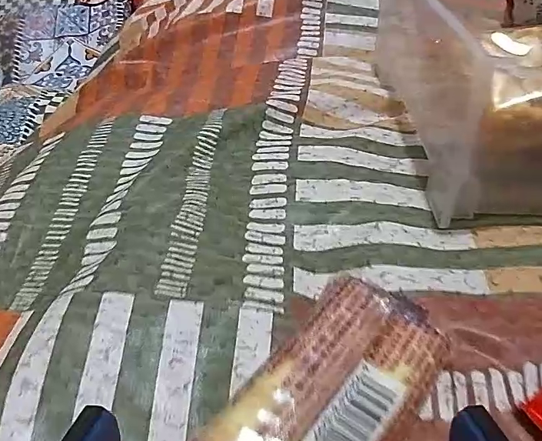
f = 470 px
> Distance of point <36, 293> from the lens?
Around 6.8 in
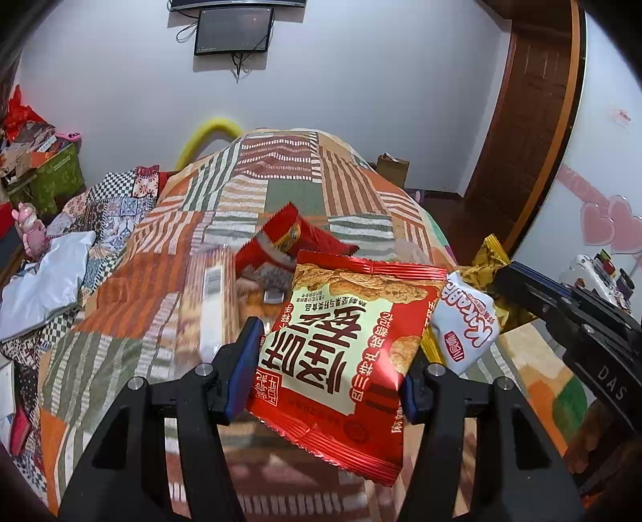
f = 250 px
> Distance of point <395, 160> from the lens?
Around 53.6 in
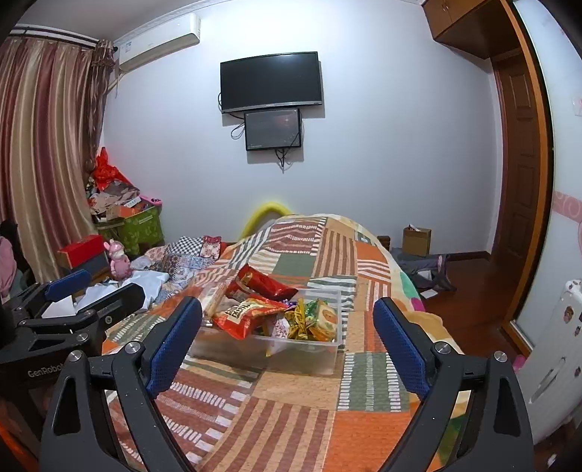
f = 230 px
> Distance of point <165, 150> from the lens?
Around 63.7 in
